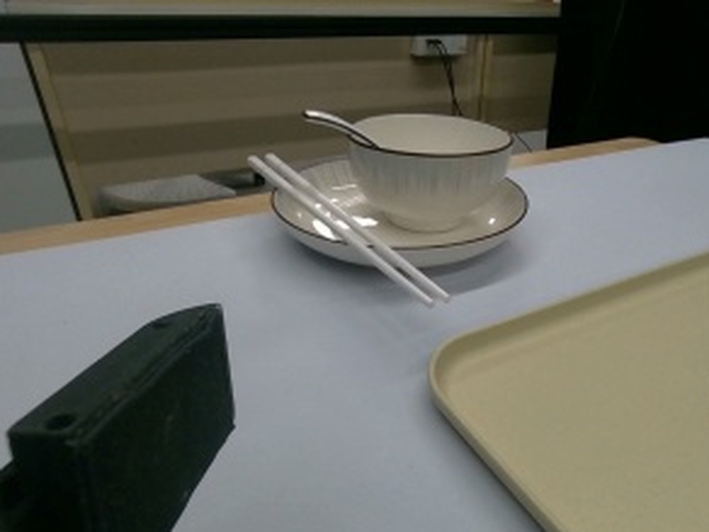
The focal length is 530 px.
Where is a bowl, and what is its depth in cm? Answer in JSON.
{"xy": [428, 176], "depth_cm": 32.2}
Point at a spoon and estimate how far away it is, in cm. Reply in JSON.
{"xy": [321, 117], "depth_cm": 33.4}
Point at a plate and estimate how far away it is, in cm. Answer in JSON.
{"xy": [428, 248], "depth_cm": 30.6}
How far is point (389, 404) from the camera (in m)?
0.235
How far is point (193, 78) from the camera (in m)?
1.222
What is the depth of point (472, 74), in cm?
159.2
